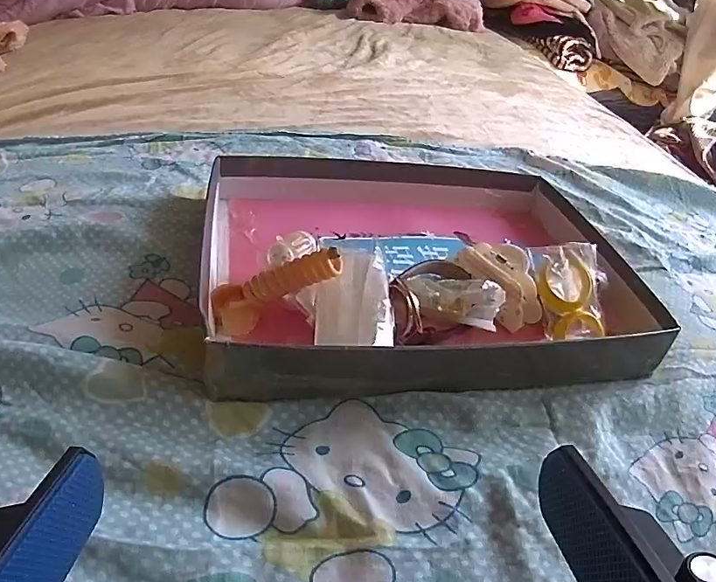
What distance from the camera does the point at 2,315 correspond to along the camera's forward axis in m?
0.280

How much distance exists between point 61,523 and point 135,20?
1385 millimetres

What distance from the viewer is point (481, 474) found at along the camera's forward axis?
0.835ft

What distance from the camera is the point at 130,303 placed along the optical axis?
315mm

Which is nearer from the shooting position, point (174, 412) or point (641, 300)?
point (174, 412)

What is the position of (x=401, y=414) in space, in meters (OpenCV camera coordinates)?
(0.024, 0.066, 0.282)

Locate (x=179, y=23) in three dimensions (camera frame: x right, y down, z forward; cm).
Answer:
(-42.1, -65.6, 114.3)

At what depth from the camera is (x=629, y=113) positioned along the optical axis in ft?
5.478

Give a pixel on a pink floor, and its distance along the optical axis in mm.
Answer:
[333,218], 430 mm

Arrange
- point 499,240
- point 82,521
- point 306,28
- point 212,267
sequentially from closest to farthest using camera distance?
point 82,521, point 212,267, point 499,240, point 306,28

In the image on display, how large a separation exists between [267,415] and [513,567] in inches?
5.65

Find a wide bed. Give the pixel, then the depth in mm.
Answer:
(232, 83), 712 mm

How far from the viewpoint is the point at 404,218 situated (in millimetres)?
445

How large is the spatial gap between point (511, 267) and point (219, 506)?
23.2cm

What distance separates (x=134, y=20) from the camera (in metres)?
1.152

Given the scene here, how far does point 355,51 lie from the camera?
1.022m

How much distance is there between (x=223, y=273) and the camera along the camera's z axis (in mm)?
349

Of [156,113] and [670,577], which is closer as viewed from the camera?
[670,577]

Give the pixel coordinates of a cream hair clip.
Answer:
(503, 275)

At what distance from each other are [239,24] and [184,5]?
0.315 m
